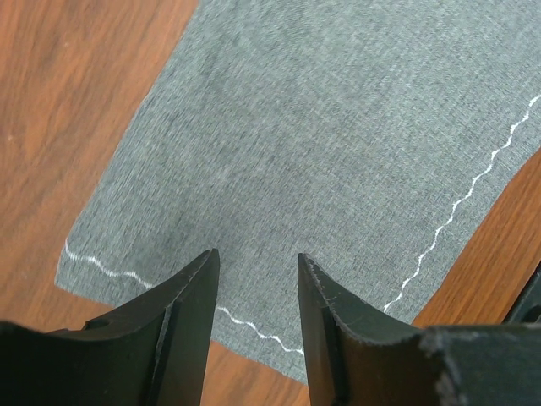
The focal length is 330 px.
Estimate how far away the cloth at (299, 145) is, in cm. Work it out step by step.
Real size ≈ 24.6 cm
Endpoints: (163, 69), (468, 239)
Apparent size = √((468 − 163)² + (239 − 69)²) = 349 px
Distance from the camera = focal length × real size ÷ apparent size = 330 × 24.6 ÷ 349 = 23.3 cm
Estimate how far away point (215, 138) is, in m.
0.211
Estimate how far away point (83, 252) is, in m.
0.212
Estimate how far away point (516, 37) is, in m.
0.227
